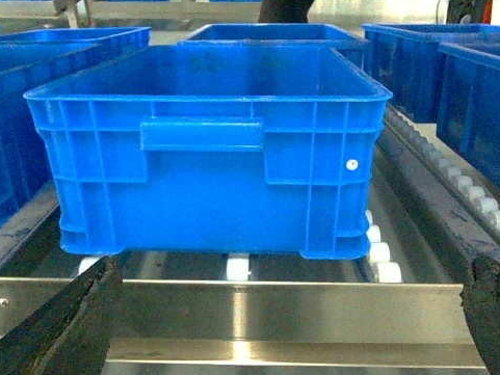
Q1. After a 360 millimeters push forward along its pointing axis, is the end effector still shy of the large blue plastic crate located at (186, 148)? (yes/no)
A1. No.

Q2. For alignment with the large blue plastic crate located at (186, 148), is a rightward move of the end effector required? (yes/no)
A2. No.

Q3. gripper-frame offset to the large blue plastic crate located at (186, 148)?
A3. 67 millimeters left, 82 millimeters down, 235 millimeters forward.

